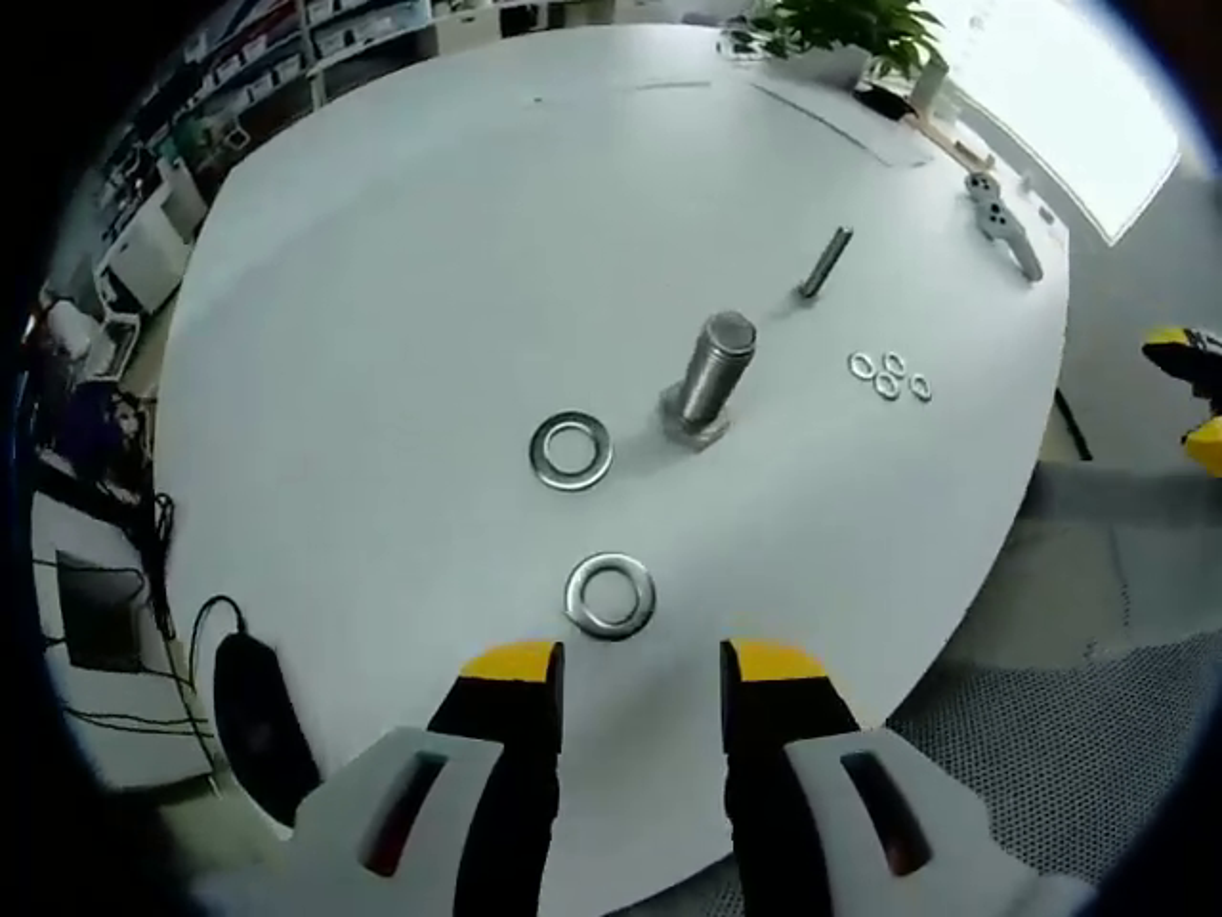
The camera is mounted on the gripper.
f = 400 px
breadth of the washer at (558, 478): 3.6 centimetres
sensor-to-washer at (558, 478) distance: 16.9 centimetres
